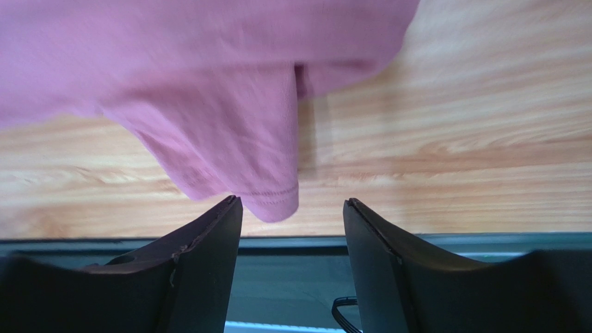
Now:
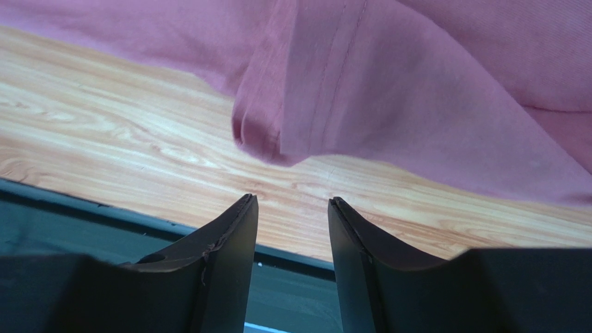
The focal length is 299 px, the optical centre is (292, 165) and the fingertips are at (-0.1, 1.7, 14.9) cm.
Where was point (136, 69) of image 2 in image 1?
[55, 130]
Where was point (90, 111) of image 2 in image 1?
[56, 170]
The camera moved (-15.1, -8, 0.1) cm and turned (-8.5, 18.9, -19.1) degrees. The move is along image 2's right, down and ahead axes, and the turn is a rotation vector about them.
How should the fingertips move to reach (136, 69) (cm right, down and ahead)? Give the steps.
In image 1: (55, 130)
Lens distortion: small
Without the rotation = (55, 130) rotated by (8.5, -18.9, 19.1) degrees = (-146, -82)
Shift in x = -146 - 136 = -282 px
Pixels from centre = -146 - 292 = -438 px
Depth = (focal length * move right - pixels from centre * move ahead) / shift = (299 * (-15.1) - (-438) * 0.1) / (-282) = (-4514.9 - (-43.8)) / (-282) = -4471.1 / (-282) = 15.9 cm
Right of the camera = (x - centre x) * depth / focal length = (136 - 292) * 15.9 / 299 = -8.3 cm
Down from the camera = (y - centre y) * depth / focal length = (69 - 165) * 15.9 / 299 = -5.1 cm
Offset = (right, down, depth) - fingertips = (-8.3, -5.1, 15.9) - (-0.1, 1.7, 14.9) = (-8.2, -6.8, 1.0) cm
Would the fingertips close on that exact spot? no
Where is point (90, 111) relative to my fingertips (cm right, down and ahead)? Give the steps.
In image 1: (56, 170)
Lens distortion: small
Without the rotation = (56, 170) rotated by (8.5, -18.9, 19.1) degrees = (-157, -20)
Shift in x = -157 - 90 = -247 px
Pixels from centre = -157 - 292 = -449 px
Depth = (focal length * move right - pixels from centre * move ahead) / shift = (299 * (-15.1) - (-449) * 0.1) / (-247) = (-4514.9 - (-44.9)) / (-247) = -4470 / (-247) = 18.1 cm
Right of the camera: about -12.4 cm
Down from the camera: about -3.3 cm
Offset = (right, down, depth) - fingertips = (-12.4, -3.3, 18.1) - (-0.1, 1.7, 14.9) = (-12.3, -5.0, 3.2) cm
Would the fingertips close on that exact spot? no
